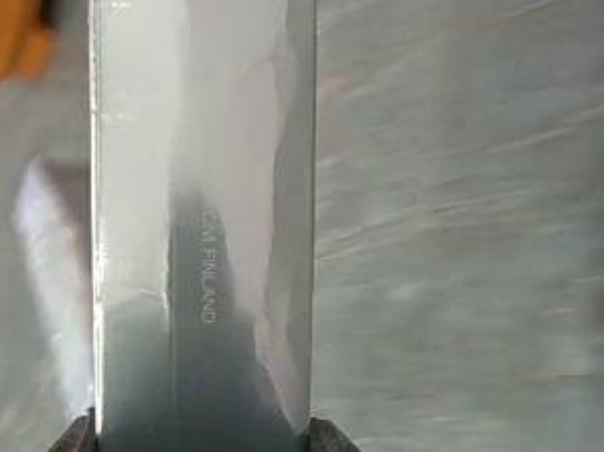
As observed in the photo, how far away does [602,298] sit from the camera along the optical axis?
20.1 centimetres

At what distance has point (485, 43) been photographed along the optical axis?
24.1cm

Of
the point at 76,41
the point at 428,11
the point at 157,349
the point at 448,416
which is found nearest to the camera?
the point at 157,349

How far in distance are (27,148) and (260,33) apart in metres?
0.500

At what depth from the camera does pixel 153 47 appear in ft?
0.415

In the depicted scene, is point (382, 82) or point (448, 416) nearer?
point (448, 416)

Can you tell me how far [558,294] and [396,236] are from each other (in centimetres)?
6.3

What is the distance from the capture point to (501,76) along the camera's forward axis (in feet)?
0.770

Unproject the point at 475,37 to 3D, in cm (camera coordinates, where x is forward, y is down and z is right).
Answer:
(24.4, -5.4, 4.9)

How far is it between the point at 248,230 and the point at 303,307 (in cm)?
1.5

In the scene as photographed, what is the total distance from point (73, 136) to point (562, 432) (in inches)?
15.17

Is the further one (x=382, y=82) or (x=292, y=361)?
(x=382, y=82)

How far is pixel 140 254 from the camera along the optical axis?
0.124 metres

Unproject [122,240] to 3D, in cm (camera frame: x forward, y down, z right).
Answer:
(12.3, 0.2, -2.8)

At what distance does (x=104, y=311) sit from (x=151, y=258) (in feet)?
0.037

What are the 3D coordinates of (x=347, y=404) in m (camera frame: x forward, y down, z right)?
(0.271, 0.062, 0.016)

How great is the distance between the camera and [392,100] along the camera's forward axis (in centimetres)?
27.0

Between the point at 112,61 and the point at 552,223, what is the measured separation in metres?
0.133

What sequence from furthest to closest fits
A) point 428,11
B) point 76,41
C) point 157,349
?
point 76,41
point 428,11
point 157,349

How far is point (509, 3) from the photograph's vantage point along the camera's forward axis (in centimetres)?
23.5

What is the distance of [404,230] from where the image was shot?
0.849 feet

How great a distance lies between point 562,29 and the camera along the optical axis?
220 millimetres

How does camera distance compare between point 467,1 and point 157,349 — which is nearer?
point 157,349
